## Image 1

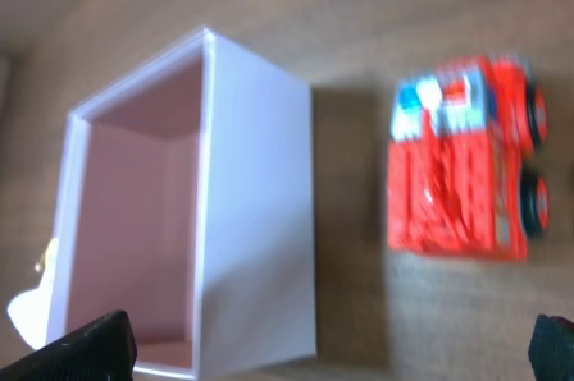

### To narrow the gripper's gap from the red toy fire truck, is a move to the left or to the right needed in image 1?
Right.

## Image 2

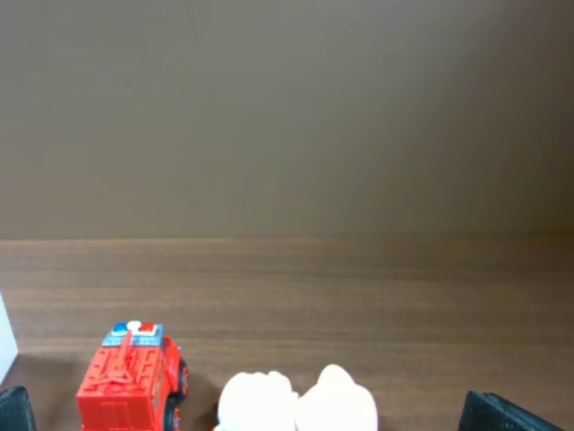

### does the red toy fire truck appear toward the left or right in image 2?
Left.

